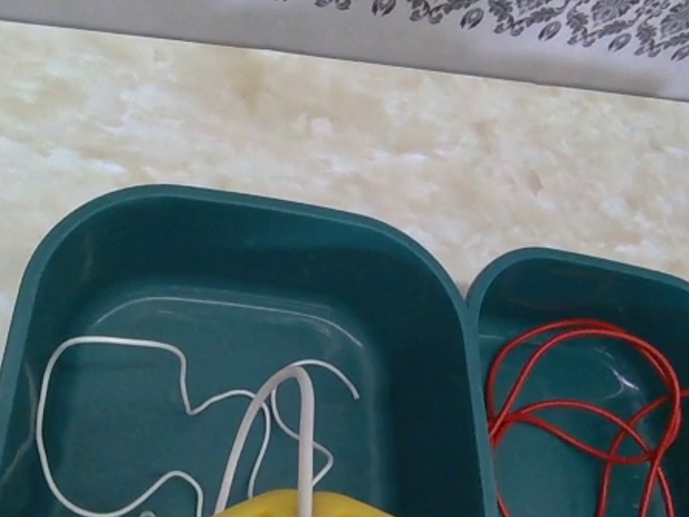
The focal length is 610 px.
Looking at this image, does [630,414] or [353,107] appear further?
[353,107]

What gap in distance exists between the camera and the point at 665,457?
1.059 ft

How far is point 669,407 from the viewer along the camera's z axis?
32.1 centimetres

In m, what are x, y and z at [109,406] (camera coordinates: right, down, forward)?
(-0.095, 0.060, 0.236)

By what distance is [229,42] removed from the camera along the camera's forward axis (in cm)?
35.5

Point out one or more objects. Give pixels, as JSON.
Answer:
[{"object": "whitish cable", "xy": [302, 452]}]

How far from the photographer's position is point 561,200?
0.40 meters

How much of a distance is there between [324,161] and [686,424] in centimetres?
23.4

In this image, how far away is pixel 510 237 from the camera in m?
0.37

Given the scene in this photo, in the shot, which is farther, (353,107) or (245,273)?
(353,107)

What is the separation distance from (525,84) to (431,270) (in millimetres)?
250

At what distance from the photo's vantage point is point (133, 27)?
33.0cm

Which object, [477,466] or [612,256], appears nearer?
[477,466]

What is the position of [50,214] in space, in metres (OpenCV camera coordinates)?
(-0.133, -0.020, 0.268)

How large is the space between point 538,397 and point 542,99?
0.22 m

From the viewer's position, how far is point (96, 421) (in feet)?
0.76

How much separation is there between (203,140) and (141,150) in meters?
0.03

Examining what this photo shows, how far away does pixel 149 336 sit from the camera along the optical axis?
25.5 centimetres
